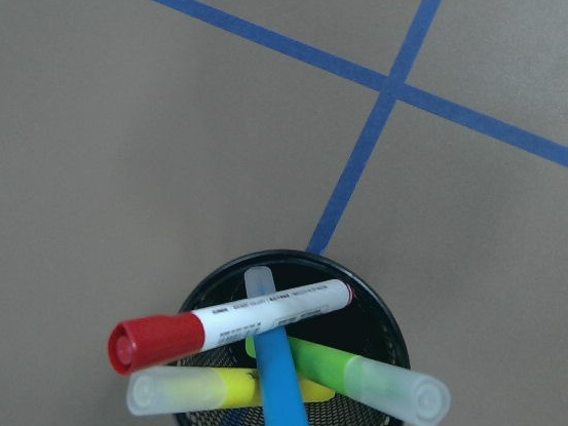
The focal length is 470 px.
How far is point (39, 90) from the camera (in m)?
0.30
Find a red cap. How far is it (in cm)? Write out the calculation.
Pixel: (151, 340)
Edges: (107, 352), (201, 325)
Size in pixels = √((201 − 107)² + (352 − 325)²) = 98 px
Real size ≈ 2.6 cm
Distance = focal length × real size ÷ size in pixels = 470 × 2.6 ÷ 98 = 12.5 cm
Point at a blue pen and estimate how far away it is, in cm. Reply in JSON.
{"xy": [286, 421], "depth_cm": 13.2}
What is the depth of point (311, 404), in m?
0.22
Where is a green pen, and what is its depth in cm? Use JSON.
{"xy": [414, 396], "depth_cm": 12.7}
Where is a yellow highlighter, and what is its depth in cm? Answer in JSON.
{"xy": [162, 388], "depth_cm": 13.9}
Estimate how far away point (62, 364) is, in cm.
28.6
